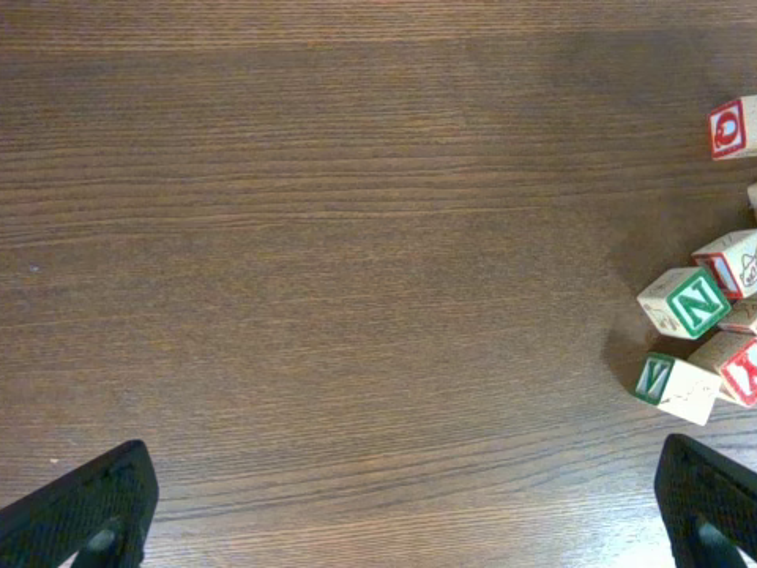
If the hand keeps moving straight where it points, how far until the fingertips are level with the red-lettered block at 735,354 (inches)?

6.7in

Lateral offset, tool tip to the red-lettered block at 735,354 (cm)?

right: 18.4cm

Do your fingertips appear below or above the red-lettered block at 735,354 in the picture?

below

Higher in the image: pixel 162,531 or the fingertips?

the fingertips

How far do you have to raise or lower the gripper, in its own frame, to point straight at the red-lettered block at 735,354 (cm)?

down: 9.0cm

